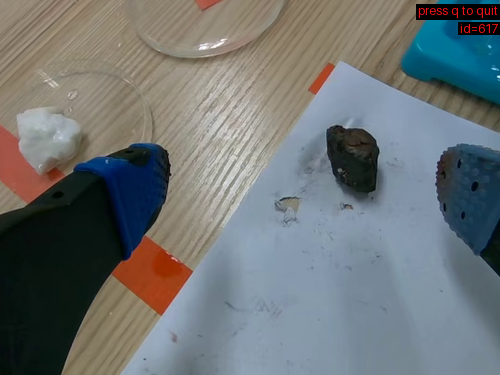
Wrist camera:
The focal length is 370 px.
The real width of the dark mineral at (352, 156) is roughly 1.9 cm.
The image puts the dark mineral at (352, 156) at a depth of 13.4 cm.
